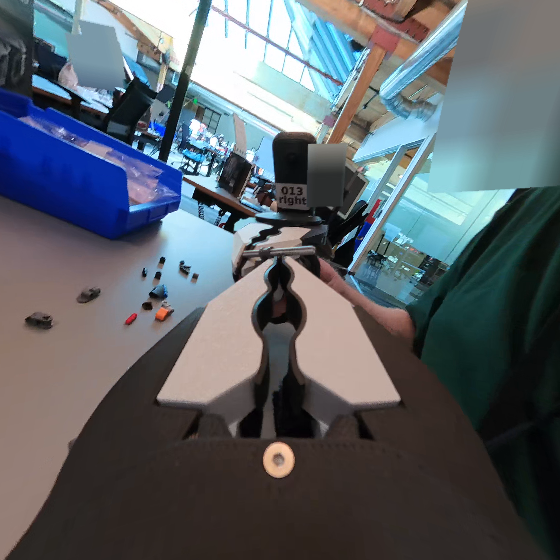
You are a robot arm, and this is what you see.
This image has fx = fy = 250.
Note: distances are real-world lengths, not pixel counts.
How far is point (360,263) from point (189,479)?

around 463.7 centimeters

Distance of point (189,479) from the lens?

around 4.6 centimeters

I want to know how far point (316,529) is from the camera.

around 4.0 centimeters

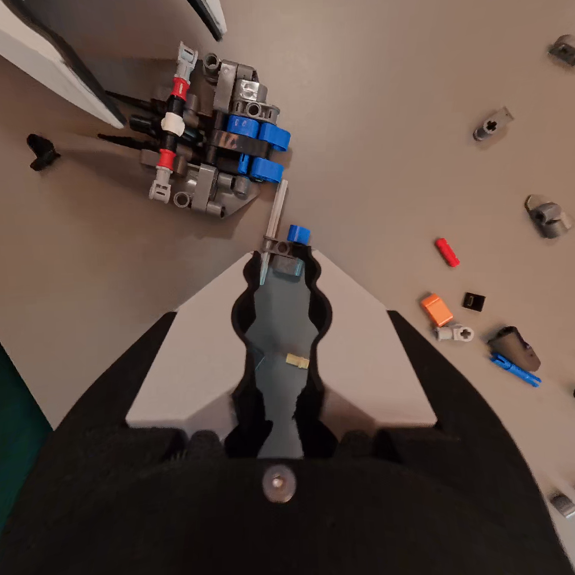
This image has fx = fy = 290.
How far is point (134,394) from point (324,209)?

around 12.1 centimeters

Distance of point (147,382) from the lens?

around 7.1 centimeters

I want to know how far point (522,527) is from the camera.

around 5.0 centimeters

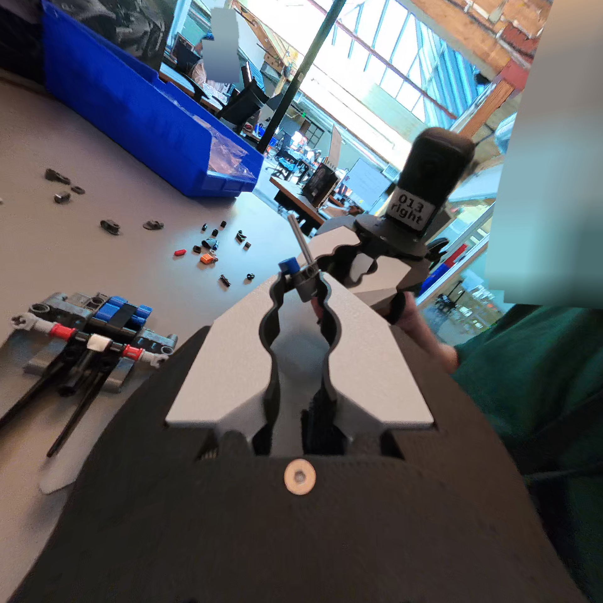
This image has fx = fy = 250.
How far is point (66,474) from point (471,370)?

around 30.1 centimeters

Distance of point (471,370) from the lens?

around 24.7 centimeters

I want to know how far point (66,474) is from the camera.

around 10.8 centimeters

